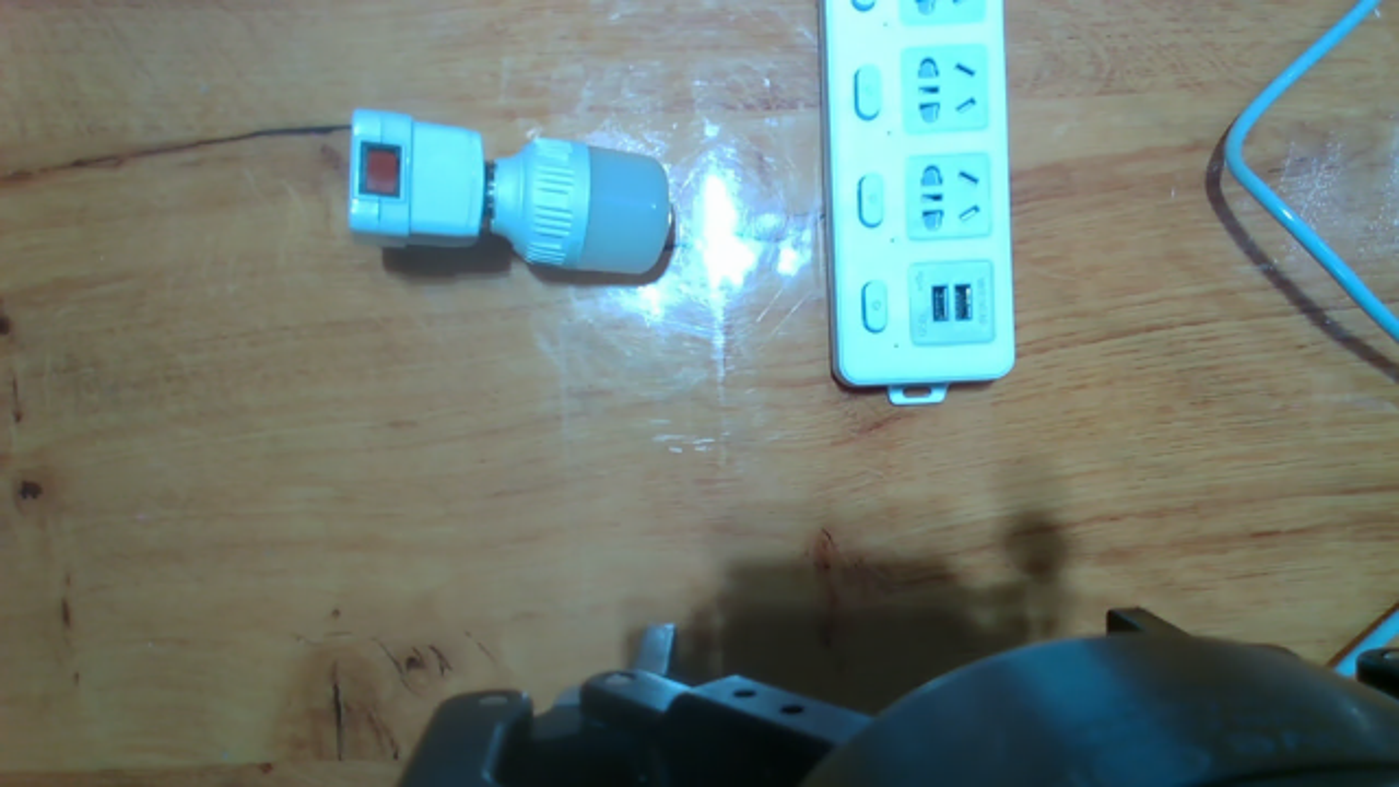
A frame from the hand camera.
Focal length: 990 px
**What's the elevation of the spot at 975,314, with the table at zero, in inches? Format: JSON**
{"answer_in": 1.3}

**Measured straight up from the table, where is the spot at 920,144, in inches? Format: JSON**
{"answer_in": 1.3}

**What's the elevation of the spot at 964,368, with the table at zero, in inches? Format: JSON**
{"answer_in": 1.3}

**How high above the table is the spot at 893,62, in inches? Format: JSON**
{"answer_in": 1.3}

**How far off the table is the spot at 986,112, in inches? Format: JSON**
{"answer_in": 1.3}

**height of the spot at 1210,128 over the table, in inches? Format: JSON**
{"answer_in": 0.0}

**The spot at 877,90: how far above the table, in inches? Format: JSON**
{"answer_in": 1.3}

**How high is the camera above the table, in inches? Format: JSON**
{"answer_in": 16.7}

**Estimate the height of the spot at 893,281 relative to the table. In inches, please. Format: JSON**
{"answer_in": 1.3}

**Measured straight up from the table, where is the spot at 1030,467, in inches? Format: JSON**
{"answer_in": 0.0}

